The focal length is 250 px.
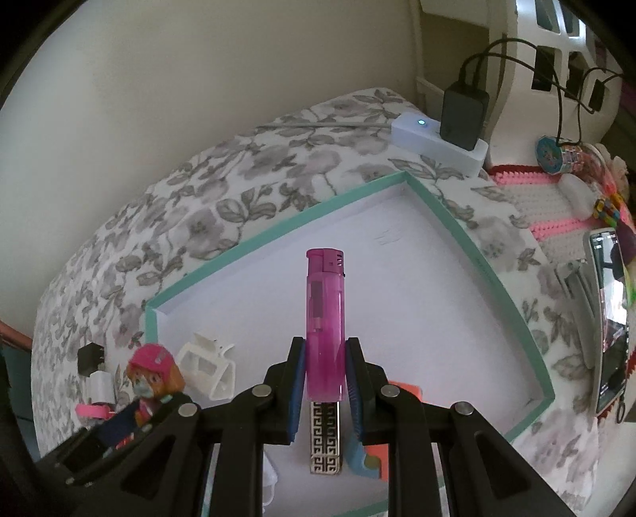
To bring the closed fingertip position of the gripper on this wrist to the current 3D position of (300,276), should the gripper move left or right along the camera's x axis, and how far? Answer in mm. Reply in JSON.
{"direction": "left", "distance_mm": 20}

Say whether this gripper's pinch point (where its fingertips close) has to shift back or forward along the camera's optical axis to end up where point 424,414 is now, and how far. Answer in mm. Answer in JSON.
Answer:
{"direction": "back", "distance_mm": 66}

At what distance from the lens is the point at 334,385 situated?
11.3 cm

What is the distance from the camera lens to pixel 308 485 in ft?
0.449

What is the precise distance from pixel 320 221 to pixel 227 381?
16.1 centimetres

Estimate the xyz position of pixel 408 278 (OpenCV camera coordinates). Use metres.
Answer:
(0.069, -0.002, 0.188)

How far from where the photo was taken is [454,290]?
17.6cm

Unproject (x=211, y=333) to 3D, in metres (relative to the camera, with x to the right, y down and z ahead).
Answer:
(-0.102, 0.049, 0.206)

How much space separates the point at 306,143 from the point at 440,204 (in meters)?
0.205

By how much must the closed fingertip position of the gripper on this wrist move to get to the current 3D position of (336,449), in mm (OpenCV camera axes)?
(8, 75, 4)

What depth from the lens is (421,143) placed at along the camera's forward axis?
0.231 meters

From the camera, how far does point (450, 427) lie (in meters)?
0.060

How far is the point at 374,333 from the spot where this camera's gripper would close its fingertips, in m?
0.061

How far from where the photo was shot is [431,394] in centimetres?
14.9

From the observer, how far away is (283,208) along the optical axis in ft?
0.824

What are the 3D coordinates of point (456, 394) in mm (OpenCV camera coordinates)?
(96, 82, 144)

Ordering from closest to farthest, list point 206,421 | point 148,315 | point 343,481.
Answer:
1. point 206,421
2. point 343,481
3. point 148,315

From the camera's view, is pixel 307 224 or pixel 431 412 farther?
pixel 307 224

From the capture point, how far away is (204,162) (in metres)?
0.340

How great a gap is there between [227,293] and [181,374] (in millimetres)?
87

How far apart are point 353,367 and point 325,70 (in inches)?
18.39

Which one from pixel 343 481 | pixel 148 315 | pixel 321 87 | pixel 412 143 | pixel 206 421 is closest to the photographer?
pixel 206 421

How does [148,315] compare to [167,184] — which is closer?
[148,315]

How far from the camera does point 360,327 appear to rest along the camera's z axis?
0.181 meters

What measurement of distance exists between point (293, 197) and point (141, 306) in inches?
9.18

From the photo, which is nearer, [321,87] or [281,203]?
[281,203]

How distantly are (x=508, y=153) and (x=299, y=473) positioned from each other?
404 millimetres
